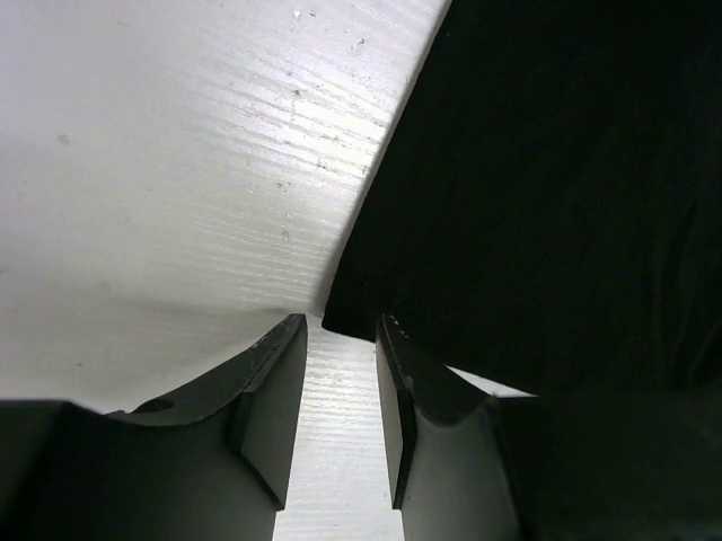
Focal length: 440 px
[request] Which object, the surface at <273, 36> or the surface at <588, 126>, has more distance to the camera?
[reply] The surface at <588, 126>.
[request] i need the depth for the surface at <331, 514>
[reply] 187 mm.
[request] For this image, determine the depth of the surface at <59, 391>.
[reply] 131 mm.
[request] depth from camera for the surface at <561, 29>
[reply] 174 mm.
